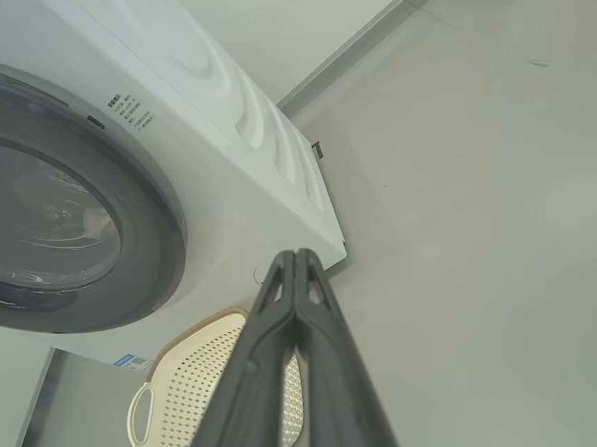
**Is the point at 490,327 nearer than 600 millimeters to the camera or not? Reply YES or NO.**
YES

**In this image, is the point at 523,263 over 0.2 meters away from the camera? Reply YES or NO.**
YES

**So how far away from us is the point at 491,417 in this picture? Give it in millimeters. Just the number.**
405

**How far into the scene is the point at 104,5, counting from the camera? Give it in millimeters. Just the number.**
331

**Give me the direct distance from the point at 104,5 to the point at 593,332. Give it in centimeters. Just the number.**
62.6

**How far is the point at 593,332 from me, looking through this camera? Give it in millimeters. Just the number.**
384

